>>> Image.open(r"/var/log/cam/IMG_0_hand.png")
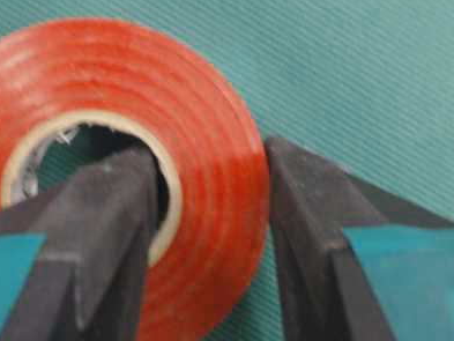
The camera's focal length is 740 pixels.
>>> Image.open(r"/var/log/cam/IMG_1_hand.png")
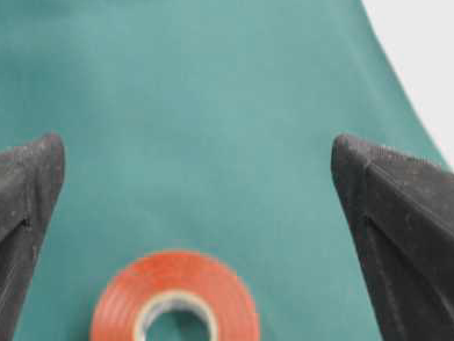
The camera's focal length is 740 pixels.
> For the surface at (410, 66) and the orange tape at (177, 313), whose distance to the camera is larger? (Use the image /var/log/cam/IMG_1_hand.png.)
surface at (410, 66)
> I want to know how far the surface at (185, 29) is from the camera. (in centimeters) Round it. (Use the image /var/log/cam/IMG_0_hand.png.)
17
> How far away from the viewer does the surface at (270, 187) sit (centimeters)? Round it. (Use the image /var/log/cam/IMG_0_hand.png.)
15
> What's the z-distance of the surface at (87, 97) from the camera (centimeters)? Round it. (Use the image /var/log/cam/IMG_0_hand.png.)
14
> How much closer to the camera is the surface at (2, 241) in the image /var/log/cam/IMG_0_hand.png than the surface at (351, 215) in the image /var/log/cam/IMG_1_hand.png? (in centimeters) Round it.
6
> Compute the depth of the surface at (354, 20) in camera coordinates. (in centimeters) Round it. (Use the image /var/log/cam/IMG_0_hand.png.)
17
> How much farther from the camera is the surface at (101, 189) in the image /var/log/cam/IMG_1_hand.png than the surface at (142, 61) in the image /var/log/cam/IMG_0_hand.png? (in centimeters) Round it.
24
